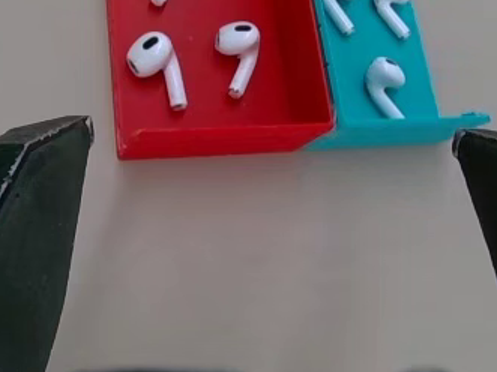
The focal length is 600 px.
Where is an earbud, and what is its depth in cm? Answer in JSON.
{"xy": [150, 54], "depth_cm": 22.1}
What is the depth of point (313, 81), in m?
0.230
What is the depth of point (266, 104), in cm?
24.2
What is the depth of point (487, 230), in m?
0.096
